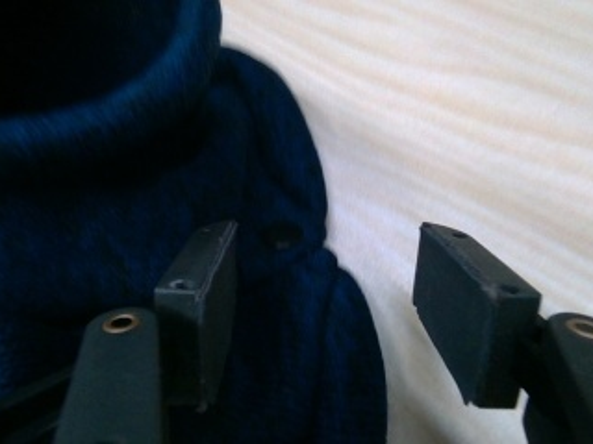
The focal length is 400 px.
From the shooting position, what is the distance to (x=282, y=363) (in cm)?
9.5

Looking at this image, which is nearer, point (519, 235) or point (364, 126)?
point (519, 235)

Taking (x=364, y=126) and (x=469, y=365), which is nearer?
(x=469, y=365)

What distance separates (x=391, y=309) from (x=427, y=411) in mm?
29

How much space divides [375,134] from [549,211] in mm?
63

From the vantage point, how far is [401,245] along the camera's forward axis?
13.0 cm

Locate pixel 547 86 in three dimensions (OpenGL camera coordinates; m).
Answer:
(0.093, 0.051, -0.151)

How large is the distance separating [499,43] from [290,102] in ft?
0.288

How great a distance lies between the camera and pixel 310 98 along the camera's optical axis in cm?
16.3

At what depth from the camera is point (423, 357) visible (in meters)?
0.114

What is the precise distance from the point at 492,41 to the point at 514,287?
13.3 cm

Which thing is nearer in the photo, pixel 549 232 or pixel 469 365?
pixel 469 365

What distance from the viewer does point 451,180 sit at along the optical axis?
138mm

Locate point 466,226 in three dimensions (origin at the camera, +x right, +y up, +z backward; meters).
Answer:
(0.054, -0.002, -0.130)

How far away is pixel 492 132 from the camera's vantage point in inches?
5.70

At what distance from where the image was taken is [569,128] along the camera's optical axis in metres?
0.141

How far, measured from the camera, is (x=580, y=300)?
116 millimetres
